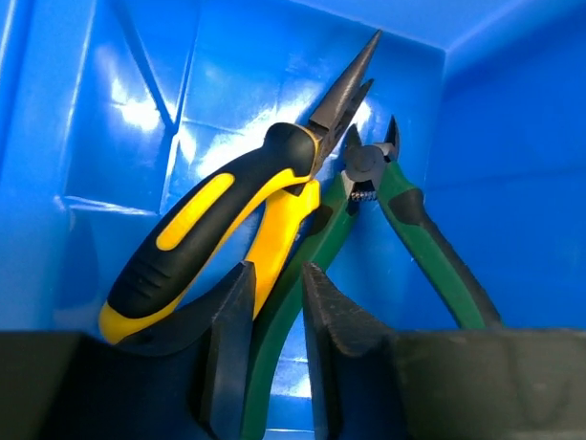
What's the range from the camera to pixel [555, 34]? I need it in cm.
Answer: 13.4 centimetres
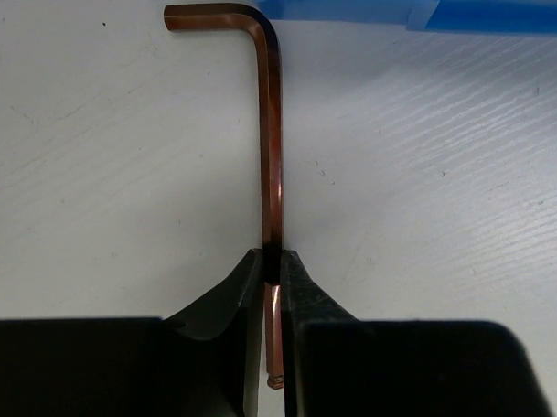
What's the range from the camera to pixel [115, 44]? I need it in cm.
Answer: 13.7 centimetres
